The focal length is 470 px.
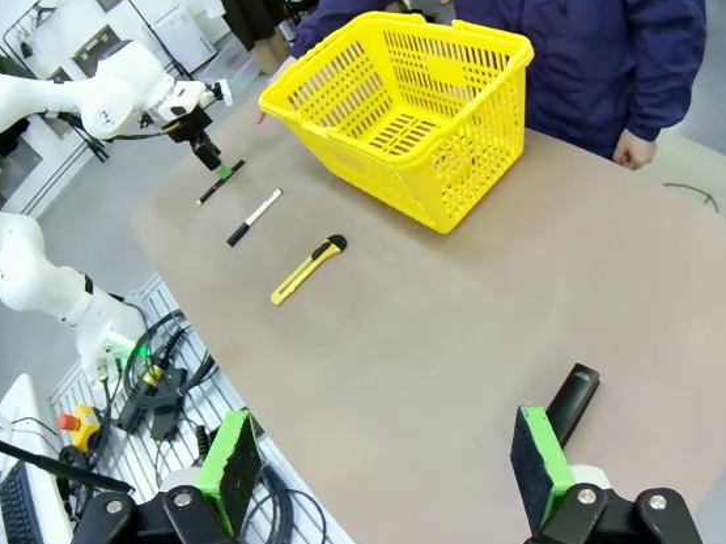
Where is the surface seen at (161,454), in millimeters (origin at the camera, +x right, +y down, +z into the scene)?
(-391, 351, 818)

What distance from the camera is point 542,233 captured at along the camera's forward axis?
0.59 meters

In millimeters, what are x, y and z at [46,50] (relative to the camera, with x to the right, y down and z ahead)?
(-2622, -1814, 2996)

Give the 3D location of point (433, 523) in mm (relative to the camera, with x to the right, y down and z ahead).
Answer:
(73, 268, 454)

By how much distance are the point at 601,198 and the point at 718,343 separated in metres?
0.25

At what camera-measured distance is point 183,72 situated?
374.4 centimetres

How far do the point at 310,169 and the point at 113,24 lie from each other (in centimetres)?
367.8

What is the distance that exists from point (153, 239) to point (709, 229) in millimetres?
1003

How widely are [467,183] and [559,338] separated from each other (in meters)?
0.23

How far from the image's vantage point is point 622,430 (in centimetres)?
42.6

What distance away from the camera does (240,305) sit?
742 mm

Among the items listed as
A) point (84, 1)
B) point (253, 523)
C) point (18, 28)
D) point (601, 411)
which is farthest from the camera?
point (84, 1)

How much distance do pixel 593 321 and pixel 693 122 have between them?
5.672 ft

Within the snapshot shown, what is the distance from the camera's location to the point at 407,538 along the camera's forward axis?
0.46 meters

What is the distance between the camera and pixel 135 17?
3.35m

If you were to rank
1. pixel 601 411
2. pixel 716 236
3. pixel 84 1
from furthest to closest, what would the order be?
pixel 84 1 > pixel 716 236 > pixel 601 411

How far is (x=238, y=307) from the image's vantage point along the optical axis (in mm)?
739

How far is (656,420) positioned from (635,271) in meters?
0.19

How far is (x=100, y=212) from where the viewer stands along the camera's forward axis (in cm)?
305.7

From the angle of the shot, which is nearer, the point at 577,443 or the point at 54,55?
the point at 577,443

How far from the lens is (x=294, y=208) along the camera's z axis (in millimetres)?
815

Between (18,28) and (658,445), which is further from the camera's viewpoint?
(18,28)

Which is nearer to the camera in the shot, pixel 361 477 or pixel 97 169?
pixel 361 477
